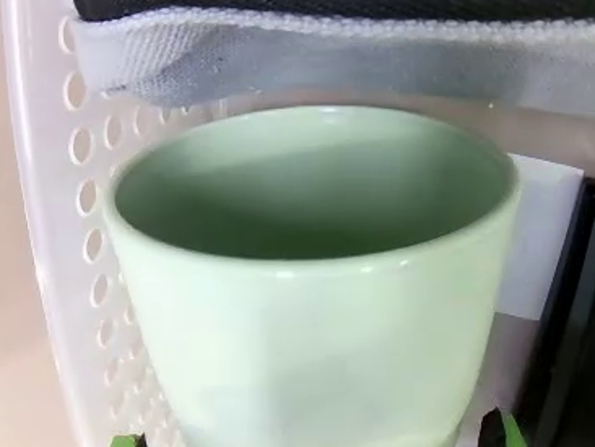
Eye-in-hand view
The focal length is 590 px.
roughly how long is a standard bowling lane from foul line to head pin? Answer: About 18 m (60 ft)
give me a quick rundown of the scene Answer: A pale green, tapered cup or pot fills most of the view, with its open top visible. Behind it is a white plastic surface with rows of round holes on the left, and grey and black fabric across the top. A white piece and a dark object sit at the right, and bits of green and black show at the bottom corners.
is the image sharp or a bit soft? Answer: A bit soft
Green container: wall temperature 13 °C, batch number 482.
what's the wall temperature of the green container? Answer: 13 °C
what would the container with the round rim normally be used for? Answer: It would normally hold a drink or a small plant, depending on whether it's a cup or a pot.
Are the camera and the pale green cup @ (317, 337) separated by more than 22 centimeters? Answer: No
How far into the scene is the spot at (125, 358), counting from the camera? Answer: 15.1 centimeters
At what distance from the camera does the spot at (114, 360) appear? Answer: 14.7 centimeters
